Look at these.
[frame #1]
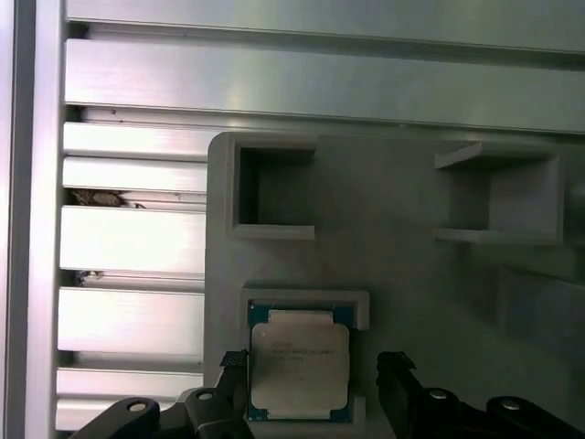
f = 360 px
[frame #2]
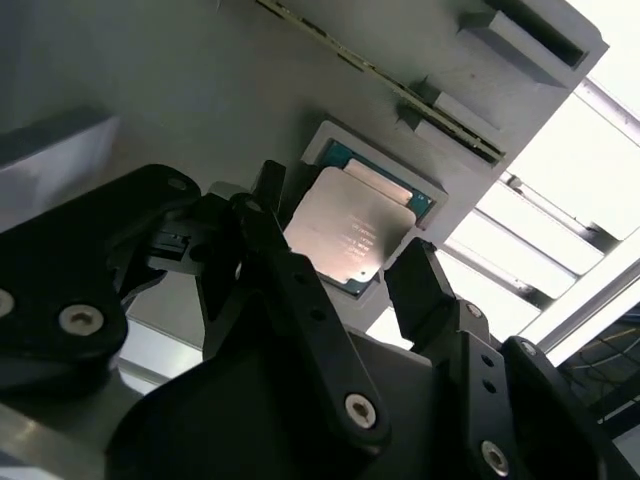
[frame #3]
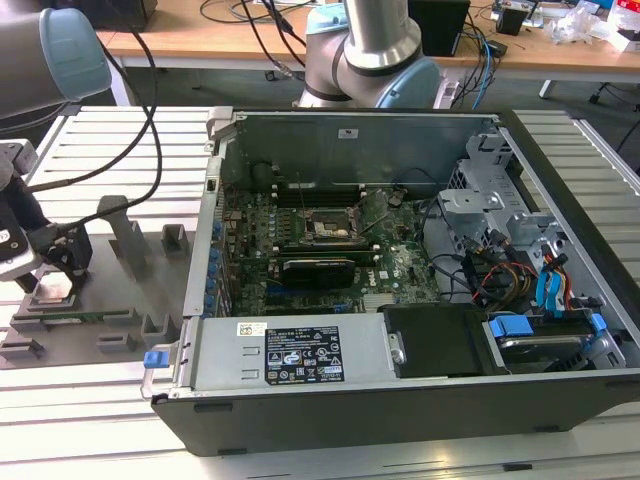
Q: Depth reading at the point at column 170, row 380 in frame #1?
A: 17.8 centimeters
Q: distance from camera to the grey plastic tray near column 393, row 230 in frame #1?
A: 17.2 centimeters
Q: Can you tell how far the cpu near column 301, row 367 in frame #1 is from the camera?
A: 15.7 centimeters
